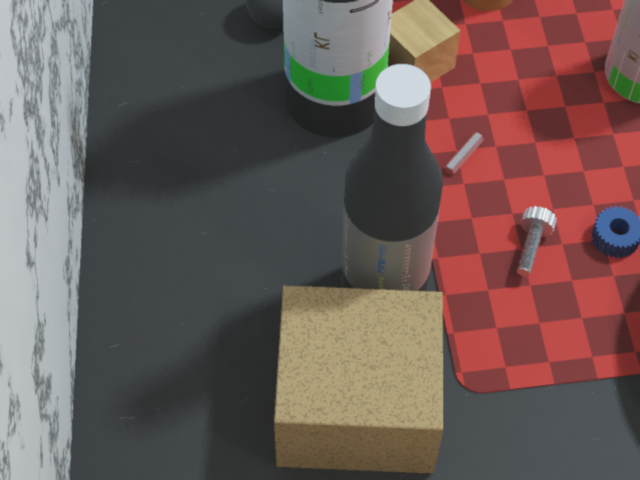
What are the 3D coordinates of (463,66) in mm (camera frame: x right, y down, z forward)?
(112, -135, 1026)

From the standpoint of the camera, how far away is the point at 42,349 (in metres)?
0.772

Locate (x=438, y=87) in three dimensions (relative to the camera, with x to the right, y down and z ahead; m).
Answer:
(0.091, -0.117, 1.015)

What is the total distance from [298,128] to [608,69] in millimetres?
241

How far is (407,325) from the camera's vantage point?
82.7 centimetres

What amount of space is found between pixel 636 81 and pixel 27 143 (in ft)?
1.536

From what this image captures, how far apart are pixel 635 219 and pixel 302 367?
28.1cm

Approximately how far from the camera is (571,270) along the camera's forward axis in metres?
0.931

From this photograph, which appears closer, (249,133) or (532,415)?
(532,415)

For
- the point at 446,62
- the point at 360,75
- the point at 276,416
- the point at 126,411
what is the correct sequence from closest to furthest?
the point at 276,416
the point at 126,411
the point at 360,75
the point at 446,62

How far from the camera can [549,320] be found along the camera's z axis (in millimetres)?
910

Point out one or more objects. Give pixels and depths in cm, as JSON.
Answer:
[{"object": "bottle", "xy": [392, 191], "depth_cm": 77.5}, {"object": "cube", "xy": [423, 39], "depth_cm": 98.3}]

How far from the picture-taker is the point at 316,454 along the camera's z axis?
833 mm

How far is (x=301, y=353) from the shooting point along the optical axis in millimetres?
817

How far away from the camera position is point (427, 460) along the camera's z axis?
0.833m

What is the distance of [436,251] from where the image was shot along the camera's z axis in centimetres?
93.8

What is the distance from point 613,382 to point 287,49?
12.77 inches

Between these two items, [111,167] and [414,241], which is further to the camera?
[111,167]
